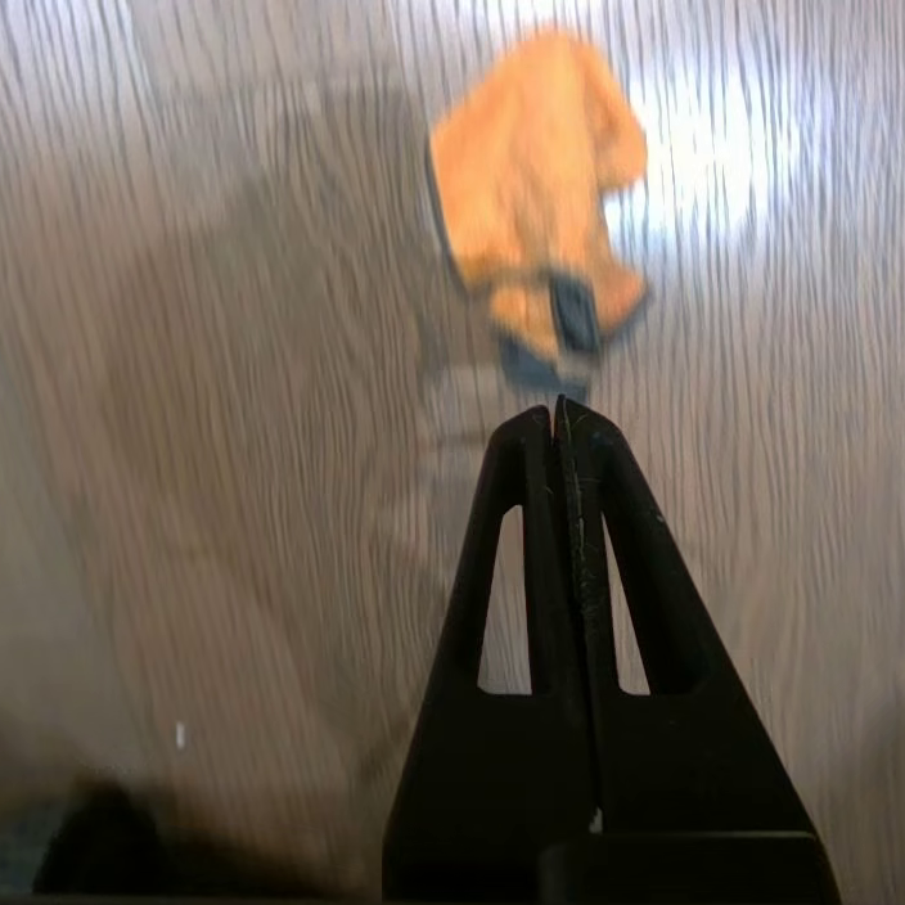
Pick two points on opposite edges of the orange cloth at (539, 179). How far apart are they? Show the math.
Real size ≈ 13.9 cm
Edges: (489, 74), (611, 330)
Apparent size = √((611 - 489)² + (330 - 74)²) = 284 px
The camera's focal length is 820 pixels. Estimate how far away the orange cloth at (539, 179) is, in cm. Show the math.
Depth = focal length × real size / apparent size = 820 × 13.9 / 284 = 40.1 cm
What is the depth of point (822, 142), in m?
0.405
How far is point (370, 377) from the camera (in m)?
0.455
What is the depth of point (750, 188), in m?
0.414
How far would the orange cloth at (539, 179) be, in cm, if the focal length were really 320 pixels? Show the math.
Depth = focal length × real size / apparent size = 320 × 13.9 / 284 = 15.7 cm
